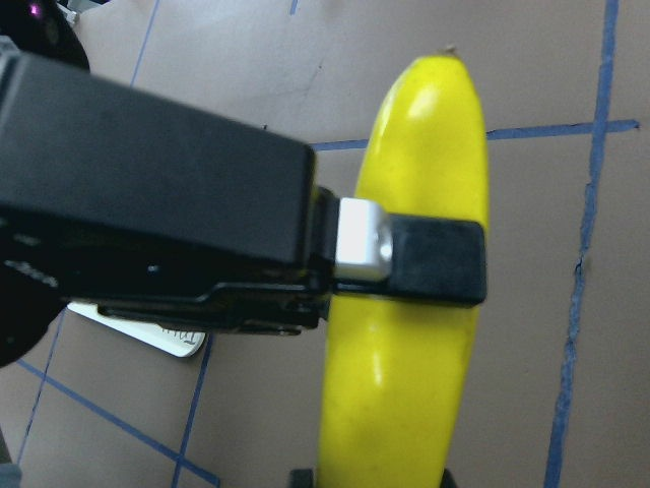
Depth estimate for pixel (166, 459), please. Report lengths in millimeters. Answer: Maybe 576mm.
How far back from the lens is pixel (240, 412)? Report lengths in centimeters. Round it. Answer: Around 53cm.
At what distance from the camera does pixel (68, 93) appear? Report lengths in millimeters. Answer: It's 83mm away.
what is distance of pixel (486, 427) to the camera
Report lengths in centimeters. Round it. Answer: 37cm from the camera.
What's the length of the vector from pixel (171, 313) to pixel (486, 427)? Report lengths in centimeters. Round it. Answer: That's roughly 31cm.
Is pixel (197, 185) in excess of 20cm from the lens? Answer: no
